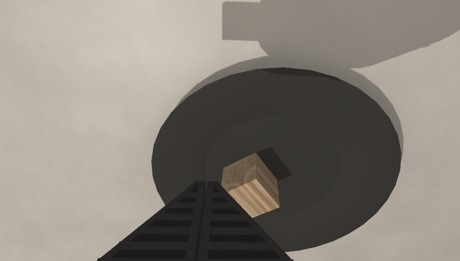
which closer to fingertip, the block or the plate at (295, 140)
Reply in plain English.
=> Given the block and the plate, the closer one to the gripper is the block.
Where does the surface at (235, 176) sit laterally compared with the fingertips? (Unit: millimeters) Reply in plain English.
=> The lateral move that lines the hand up with the surface at (235, 176) is 15 mm right.
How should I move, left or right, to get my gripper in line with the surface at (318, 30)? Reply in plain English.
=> Horizontally, the surface at (318, 30) is offset from the gripper to the right.
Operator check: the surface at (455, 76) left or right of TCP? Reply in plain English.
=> To reach the surface at (455, 76), the hand has to go right.
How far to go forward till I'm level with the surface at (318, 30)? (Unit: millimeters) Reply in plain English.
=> Along where the gripper points, the separation between its tips and the surface at (318, 30) is 110 mm.
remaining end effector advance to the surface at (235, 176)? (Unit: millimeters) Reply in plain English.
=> Only counting the approach direction, the surface at (235, 176) is forward of the fingertip plane by 85 mm.
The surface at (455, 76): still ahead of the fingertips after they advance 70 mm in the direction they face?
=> Yep.
